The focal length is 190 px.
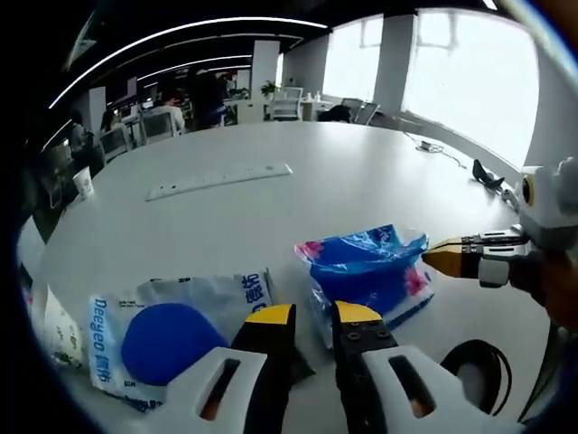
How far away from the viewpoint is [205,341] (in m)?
0.111

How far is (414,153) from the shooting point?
2.091ft

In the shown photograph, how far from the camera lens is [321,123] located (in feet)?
2.849

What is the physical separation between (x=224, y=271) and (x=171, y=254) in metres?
0.079

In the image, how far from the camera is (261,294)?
14.3 centimetres

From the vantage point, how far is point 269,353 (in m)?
0.064

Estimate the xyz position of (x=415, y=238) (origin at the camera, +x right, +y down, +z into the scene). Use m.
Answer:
(0.156, 0.022, 0.243)

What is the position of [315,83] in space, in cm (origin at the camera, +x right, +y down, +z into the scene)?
(18.5, -322.9, 358.4)

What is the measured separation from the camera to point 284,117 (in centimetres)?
273.1

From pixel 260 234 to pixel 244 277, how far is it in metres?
0.076

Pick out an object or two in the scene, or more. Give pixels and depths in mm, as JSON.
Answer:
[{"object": "blue pack", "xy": [368, 274], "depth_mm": 155}, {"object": "long white strip", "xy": [219, 180], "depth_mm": 325}, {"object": "white pouch", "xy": [172, 325], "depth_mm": 112}, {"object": "white counter", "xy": [271, 208], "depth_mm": 268}]

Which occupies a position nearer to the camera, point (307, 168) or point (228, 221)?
point (228, 221)

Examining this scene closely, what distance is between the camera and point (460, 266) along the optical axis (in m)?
0.128

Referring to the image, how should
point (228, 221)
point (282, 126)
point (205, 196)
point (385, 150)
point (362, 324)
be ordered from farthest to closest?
1. point (282, 126)
2. point (385, 150)
3. point (205, 196)
4. point (228, 221)
5. point (362, 324)

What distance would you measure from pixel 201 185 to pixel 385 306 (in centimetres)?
33.7

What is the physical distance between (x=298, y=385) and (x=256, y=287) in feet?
0.291

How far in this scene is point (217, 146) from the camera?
0.494m

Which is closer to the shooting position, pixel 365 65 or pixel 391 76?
pixel 391 76
